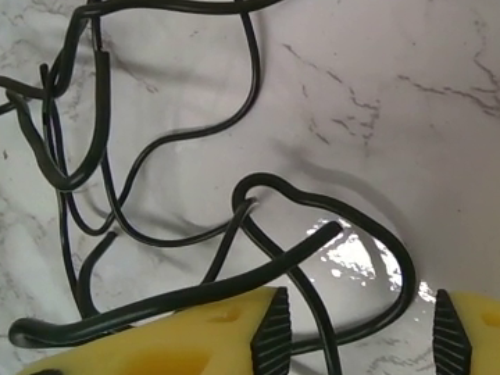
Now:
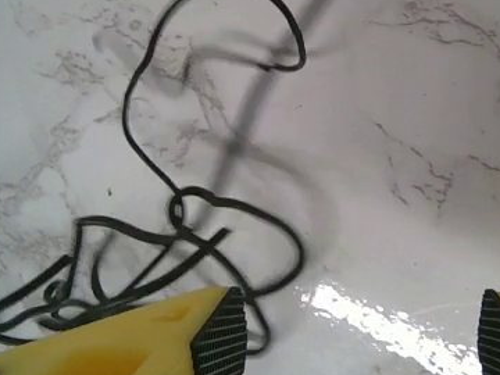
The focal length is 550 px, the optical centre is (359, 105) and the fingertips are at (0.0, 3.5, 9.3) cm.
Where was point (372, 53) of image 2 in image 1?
out of view
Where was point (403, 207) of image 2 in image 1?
[324, 147]
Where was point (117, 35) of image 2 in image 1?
out of view
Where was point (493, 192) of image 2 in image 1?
[431, 120]
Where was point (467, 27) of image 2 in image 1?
out of view
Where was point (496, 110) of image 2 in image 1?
[428, 12]
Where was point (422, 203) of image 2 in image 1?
[346, 141]
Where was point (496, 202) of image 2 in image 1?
[435, 132]
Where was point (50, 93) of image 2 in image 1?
out of view
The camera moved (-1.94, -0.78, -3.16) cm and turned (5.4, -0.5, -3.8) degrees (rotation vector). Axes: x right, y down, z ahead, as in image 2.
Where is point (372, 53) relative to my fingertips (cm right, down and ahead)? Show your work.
Same point in image 1: out of view, so can't triangulate
Depth by eye ~ 15.3 cm
Right of the camera = (x - centre x) * depth / focal length = (372 - 359) * 15.3 / 550 = 0.4 cm
Down from the camera = (y - centre y) * depth / focal length = (53 - 105) * 15.3 / 550 = -1.4 cm
Offset = (right, down, depth) - fingertips = (0.4, -1.4, 15.3) - (0.0, 3.5, 9.3) = (0.4, -4.9, 6.0) cm
Would closing now pinch that exact spot? no
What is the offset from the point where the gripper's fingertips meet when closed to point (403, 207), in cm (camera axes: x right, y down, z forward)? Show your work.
Same point in image 1: (324, 147)
Lens distortion: small
Without the rotation = (324, 147) rotated by (-5.4, 0.5, 3.8) degrees = (324, 197)
Disparity in x = 324 - 403 = -79 px
Pixels from centre = 324 - 359 = -35 px
Depth = (focal length * move right - pixels from centre * move ahead) / disparity = (550 * (-1.94) - (-35) * (-3.16)) / (-79) = (-1067 - 110.6) / (-79) = -1177.6 / (-79) = 14.9 cm
Right of the camera = (x - centre x) * depth / focal length = (403 - 359) * 14.9 / 550 = 1.2 cm
Down from the camera = (y - centre y) * depth / focal length = (207 - 105) * 14.9 / 550 = 2.8 cm
Offset = (right, down, depth) - fingertips = (1.2, 2.8, 14.9) - (0.0, 3.5, 9.3) = (1.2, -0.7, 5.6) cm
Would closing now pinch that exact spot? no
